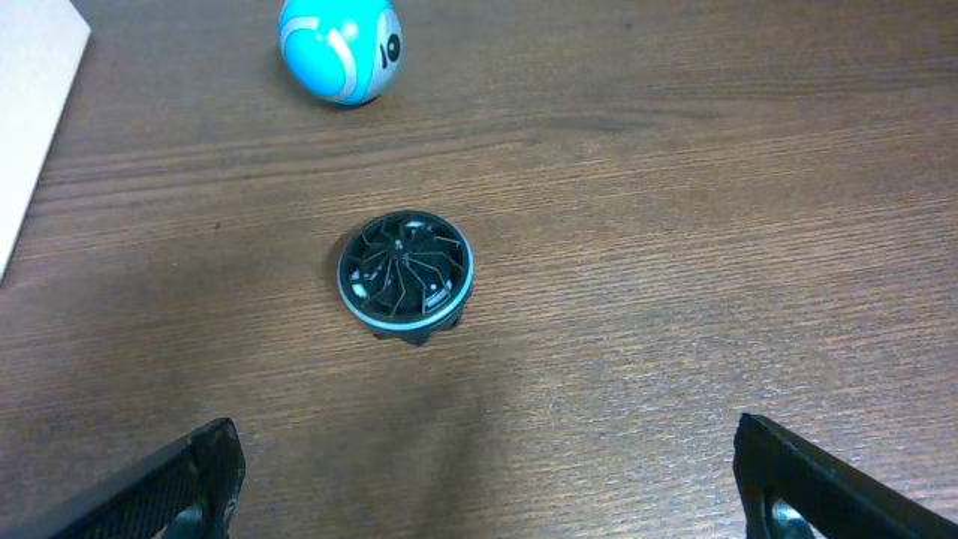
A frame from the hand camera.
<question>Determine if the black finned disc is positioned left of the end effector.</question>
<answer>Yes</answer>
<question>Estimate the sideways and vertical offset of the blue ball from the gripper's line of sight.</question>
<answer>Left 6.2 cm and up 7.6 cm</answer>
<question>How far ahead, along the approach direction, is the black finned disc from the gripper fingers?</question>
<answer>Roughly 9.6 cm</answer>
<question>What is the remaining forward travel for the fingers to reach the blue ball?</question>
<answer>Roughly 17.0 cm</answer>
